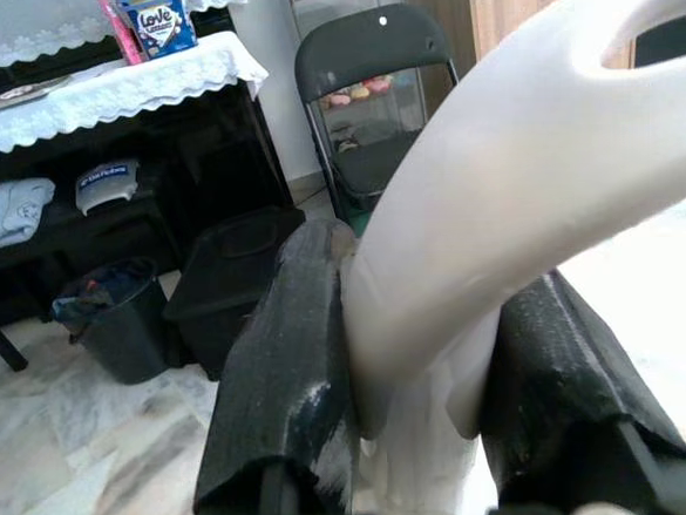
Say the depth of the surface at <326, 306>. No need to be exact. 6 centimeters
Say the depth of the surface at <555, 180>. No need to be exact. 6 centimeters
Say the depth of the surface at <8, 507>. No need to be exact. 105 centimeters
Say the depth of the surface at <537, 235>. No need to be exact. 6 centimeters
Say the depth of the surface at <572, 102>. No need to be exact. 6 centimeters
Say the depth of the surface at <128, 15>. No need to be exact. 116 centimeters
